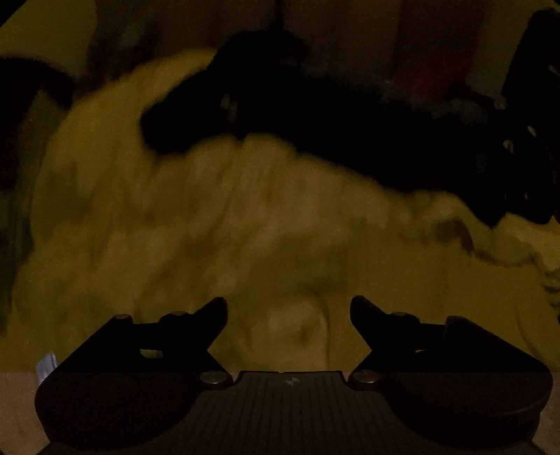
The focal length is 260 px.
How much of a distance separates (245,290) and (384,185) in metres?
0.31

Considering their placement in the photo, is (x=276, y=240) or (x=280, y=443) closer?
(x=280, y=443)

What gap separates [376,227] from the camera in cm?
37.4

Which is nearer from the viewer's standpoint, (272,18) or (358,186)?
(358,186)

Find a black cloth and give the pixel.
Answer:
(315, 115)

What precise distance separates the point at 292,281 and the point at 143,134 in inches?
14.66

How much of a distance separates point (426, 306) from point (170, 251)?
36.6cm

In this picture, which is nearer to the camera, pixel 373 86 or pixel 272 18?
pixel 373 86

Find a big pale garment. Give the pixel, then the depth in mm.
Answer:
[217, 238], 362 mm

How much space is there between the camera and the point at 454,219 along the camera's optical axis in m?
0.39

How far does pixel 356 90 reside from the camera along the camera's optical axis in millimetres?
371

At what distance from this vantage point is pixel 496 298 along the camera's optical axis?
29.2 cm

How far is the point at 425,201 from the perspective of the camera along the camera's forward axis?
42.5 cm

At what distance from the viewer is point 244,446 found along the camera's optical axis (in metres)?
0.04

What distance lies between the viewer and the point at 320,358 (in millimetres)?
267

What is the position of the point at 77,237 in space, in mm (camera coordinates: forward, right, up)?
(348, -357, -2)

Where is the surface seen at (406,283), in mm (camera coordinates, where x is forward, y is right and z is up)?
(321, 165, -64)

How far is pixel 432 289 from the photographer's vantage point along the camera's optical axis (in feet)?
1.04

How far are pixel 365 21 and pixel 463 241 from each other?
148.1 cm
